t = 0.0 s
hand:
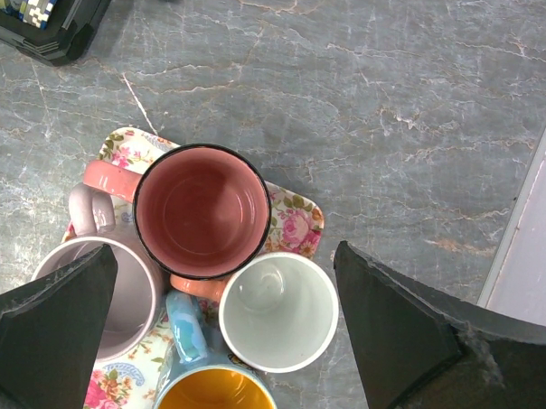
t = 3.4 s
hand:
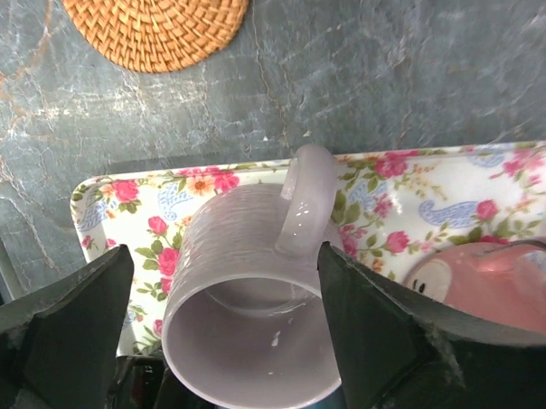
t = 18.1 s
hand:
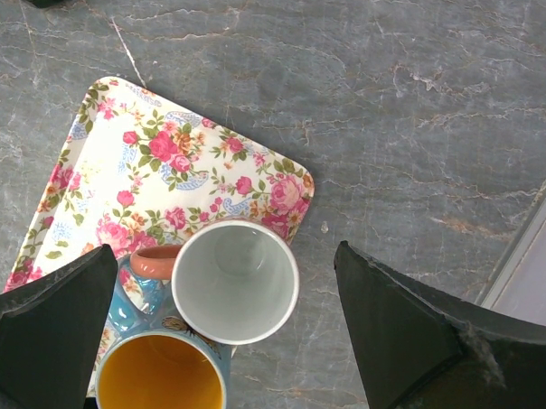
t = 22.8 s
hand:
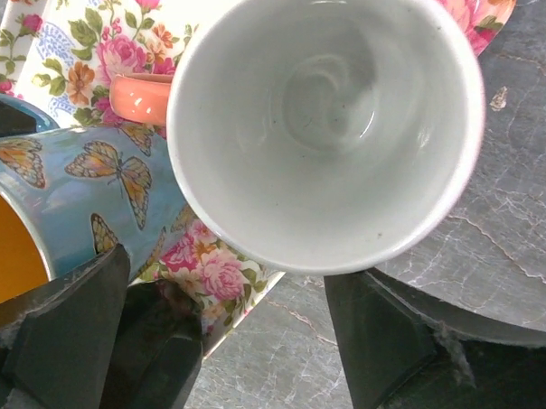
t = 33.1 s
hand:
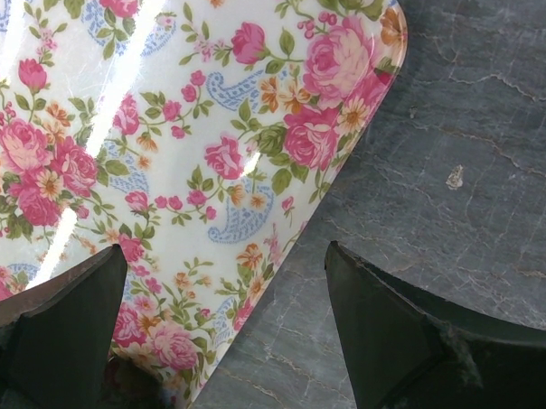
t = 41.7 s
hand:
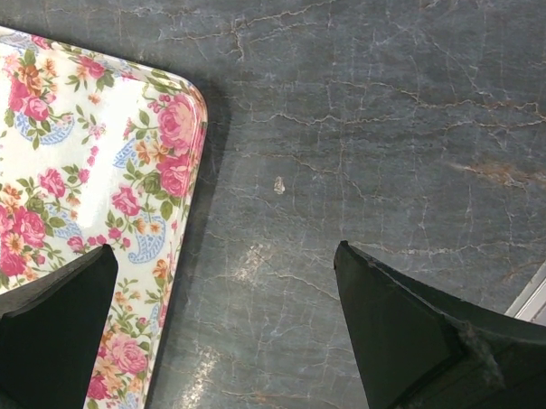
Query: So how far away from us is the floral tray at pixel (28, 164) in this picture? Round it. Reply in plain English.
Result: The distance from the camera to the floral tray at pixel (28, 164) is 25 cm.
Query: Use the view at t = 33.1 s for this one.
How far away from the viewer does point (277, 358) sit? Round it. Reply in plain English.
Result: The camera is separated from point (277, 358) by 22 cm.
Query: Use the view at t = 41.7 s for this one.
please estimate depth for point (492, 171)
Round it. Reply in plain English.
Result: Point (492, 171) appears at a camera distance of 22 cm.
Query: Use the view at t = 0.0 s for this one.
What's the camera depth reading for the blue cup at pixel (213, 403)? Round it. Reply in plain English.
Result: The distance between the lens and the blue cup at pixel (213, 403) is 34 cm.
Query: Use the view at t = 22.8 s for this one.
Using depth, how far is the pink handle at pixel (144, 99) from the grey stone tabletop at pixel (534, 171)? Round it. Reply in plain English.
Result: Taking depth into account, the pink handle at pixel (144, 99) and the grey stone tabletop at pixel (534, 171) are 18 cm apart.
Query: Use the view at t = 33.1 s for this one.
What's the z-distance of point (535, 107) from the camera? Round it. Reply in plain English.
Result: Seen from the camera, point (535, 107) lies at a depth of 16 cm.
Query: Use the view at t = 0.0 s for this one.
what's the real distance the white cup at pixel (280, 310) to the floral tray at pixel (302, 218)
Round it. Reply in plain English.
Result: As the crow flies, the white cup at pixel (280, 310) to the floral tray at pixel (302, 218) is 9 cm.
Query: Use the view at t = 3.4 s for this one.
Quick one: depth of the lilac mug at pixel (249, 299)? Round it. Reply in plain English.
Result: Looking through the camera, the lilac mug at pixel (249, 299) is about 26 cm away.
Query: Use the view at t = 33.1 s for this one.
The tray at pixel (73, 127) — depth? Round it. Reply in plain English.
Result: From the lens, the tray at pixel (73, 127) is about 18 cm away.
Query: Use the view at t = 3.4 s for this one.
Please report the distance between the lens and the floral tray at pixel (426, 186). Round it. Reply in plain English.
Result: The depth of the floral tray at pixel (426, 186) is 24 cm.
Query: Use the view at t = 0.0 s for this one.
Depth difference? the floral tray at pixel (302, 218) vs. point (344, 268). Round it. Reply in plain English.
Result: The extra depth of the floral tray at pixel (302, 218) over point (344, 268) is 23 cm.
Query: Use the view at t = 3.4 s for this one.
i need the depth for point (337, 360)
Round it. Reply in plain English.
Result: Point (337, 360) sits 13 cm from the camera.
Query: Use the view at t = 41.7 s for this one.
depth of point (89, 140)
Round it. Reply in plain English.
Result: The camera's distance to point (89, 140) comes out to 24 cm.
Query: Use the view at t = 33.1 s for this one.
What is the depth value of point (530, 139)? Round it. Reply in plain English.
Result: Point (530, 139) lies at roughly 17 cm from the camera.
